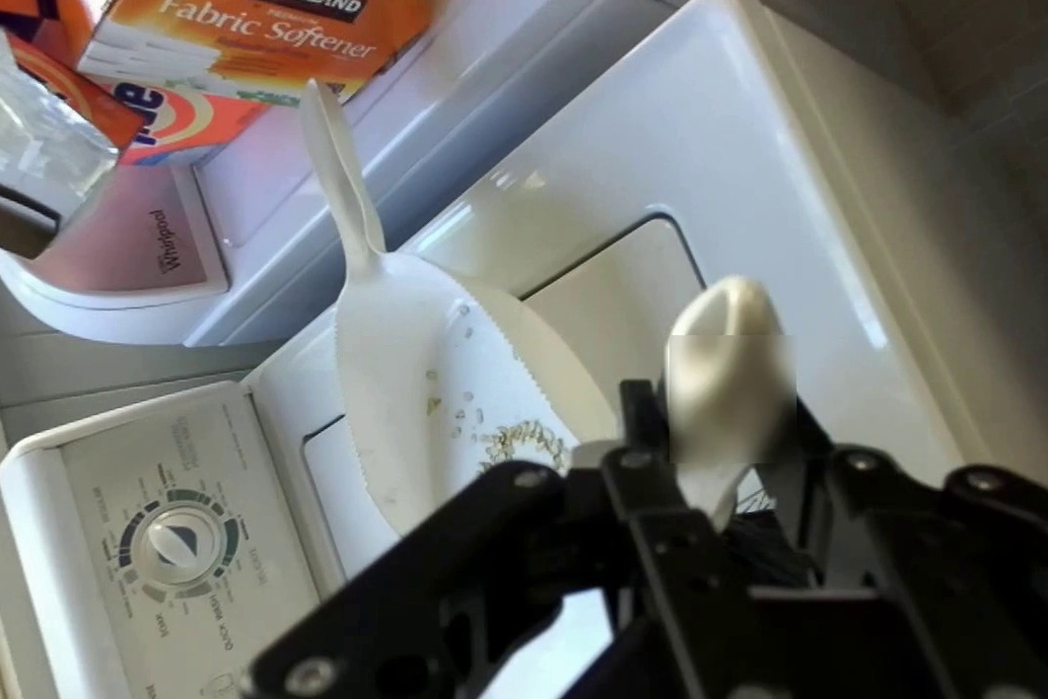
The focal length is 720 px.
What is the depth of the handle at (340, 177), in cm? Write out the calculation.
Real size ≈ 13.8 cm
Edge pixels: (309, 80), (372, 273)
Size in the image = sqrt((372 - 309)^2 + (273 - 80)^2) = 203 px
Depth = focal length * real size / size in the image = 720 * 13.8 / 203 = 48.9 cm
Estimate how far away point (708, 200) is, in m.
0.395
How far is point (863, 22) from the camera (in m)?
0.915
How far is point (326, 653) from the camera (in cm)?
8.2
